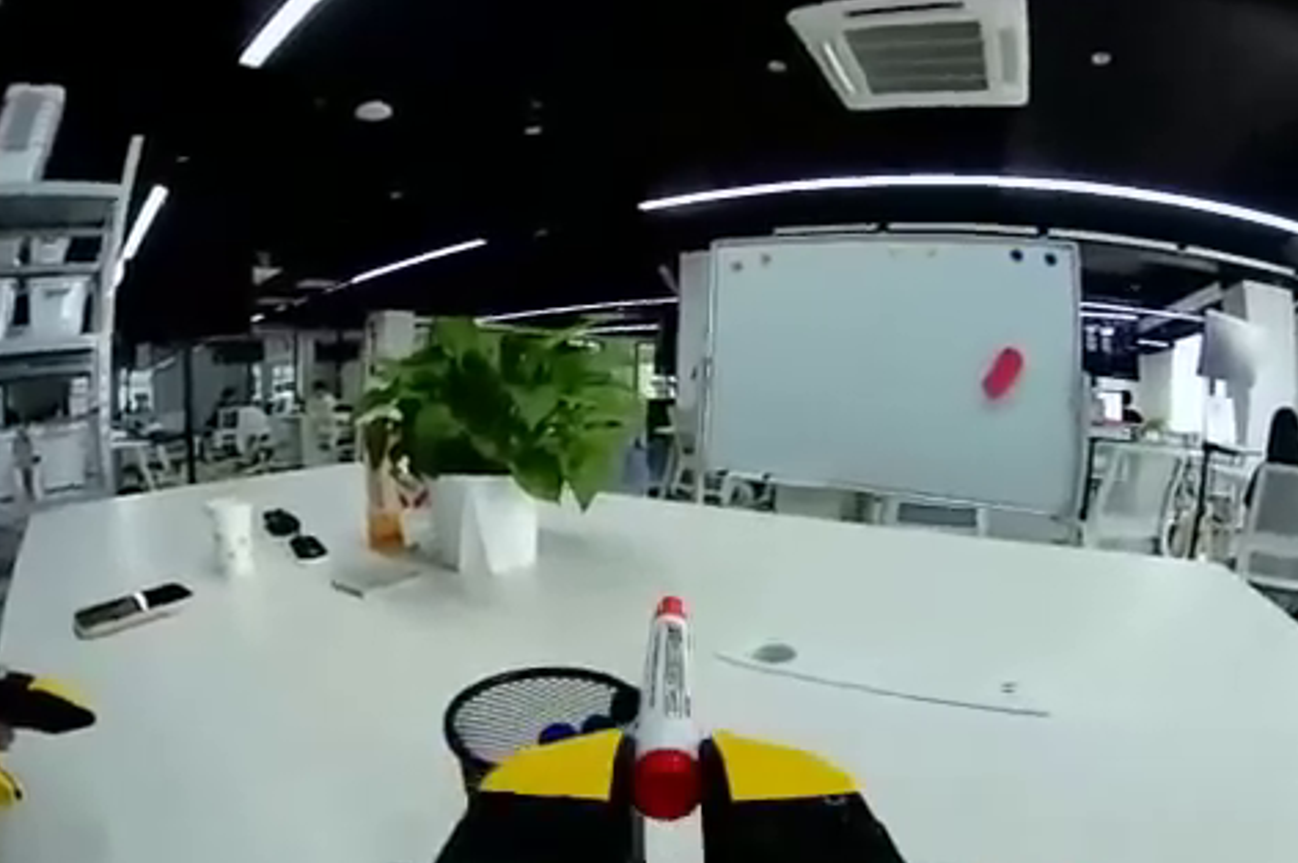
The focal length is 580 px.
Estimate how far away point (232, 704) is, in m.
0.35
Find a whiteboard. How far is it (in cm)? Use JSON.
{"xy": [856, 347], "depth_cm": 122.8}
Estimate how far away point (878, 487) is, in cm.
123.6
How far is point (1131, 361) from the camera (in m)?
2.24
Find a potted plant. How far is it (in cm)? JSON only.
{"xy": [512, 416], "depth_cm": 64.8}
